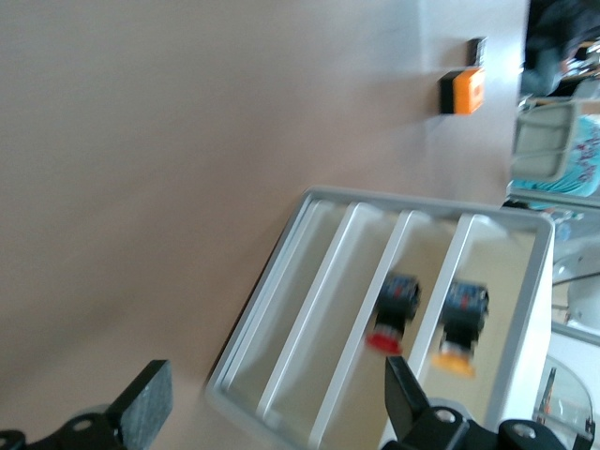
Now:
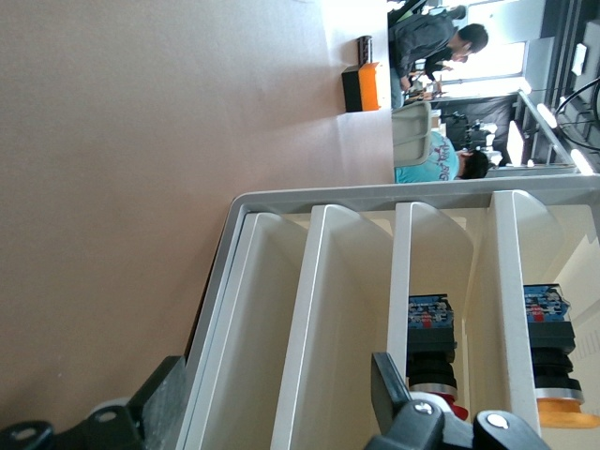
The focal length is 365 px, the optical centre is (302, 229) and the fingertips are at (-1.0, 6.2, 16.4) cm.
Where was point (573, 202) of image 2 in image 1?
[523, 230]
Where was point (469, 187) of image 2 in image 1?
[452, 206]
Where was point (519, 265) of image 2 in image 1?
[454, 270]
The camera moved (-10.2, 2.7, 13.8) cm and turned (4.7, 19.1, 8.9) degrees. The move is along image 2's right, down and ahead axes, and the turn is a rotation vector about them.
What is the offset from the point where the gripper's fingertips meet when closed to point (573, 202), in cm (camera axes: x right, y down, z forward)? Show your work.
In image 1: (523, 230)
Lens distortion: small
Corrected for the turn = (523, 230) rotated by (-4.7, -19.1, -8.9) degrees = (381, 237)
Parallax in x = 381 − 573 = -192 px
Pixels from centre = 381 − 302 = 79 px
Depth = (focal length × move right − pixels from centre × move ahead) / parallax = (365 × (-10.2) − 79 × 13.8) / (-192) = (-3723 − 1090.2) / (-192) = -4813.2 / (-192) = 25.1 cm
Right of the camera ≈ 18.9 cm
Down from the camera ≈ -1.8 cm
Offset = (right, down, depth) − fingertips = (18.9, -1.8, 25.1) − (-1.0, 6.2, 16.4) = (19.9, -8.0, 8.7) cm
Would closing now pinch that exact spot? no
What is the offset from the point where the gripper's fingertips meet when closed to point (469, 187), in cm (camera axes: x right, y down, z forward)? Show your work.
In image 1: (452, 206)
Lens distortion: small
Corrected for the turn = (452, 206) rotated by (-4.7, -19.1, -8.9) degrees = (320, 225)
Parallax in x = 320 − 469 = -149 px
Pixels from centre = 320 − 302 = 18 px
Depth = (focal length × move right − pixels from centre × move ahead) / parallax = (365 × (-10.2) − 18 × 13.8) / (-149) = (-3723 − 248.4) / (-149) = -3971.4 / (-149) = 26.7 cm
Right of the camera = (x − centre x) × depth / focal length = (469 − 302) × 26.7 / 365 = 12.2 cm
Down from the camera = (y − centre y) × depth / focal length = (187 − 229) × 26.7 / 365 = -3.1 cm
Offset = (right, down, depth) − fingertips = (12.2, -3.1, 26.7) − (-1.0, 6.2, 16.4) = (13.2, -9.3, 10.3) cm
Would closing now pinch that exact spot? no
